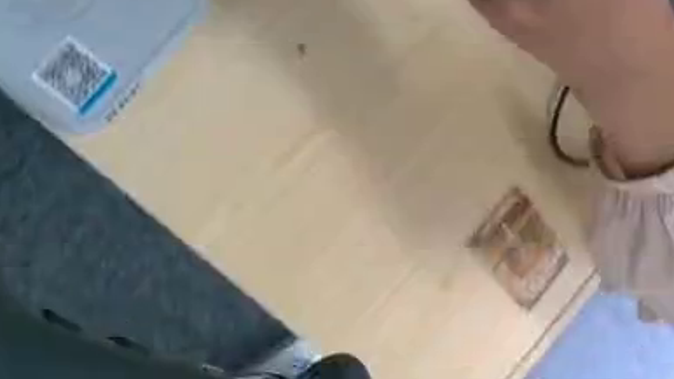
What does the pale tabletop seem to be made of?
It seems to be made of light wood or a wood-look laminate.

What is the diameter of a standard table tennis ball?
A standard table tennis ball is 40 millimetres in diameter.

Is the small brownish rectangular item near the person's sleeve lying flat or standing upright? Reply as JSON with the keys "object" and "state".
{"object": "small brownish rectangular item", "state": "lying flat"}

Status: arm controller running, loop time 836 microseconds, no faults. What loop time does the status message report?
The reported loop time is 836 microseconds.

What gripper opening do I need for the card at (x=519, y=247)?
55 mm.

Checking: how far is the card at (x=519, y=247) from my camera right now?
525 mm.

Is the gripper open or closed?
It can't be told from this photo, because too little of the gripper is clearly in view.

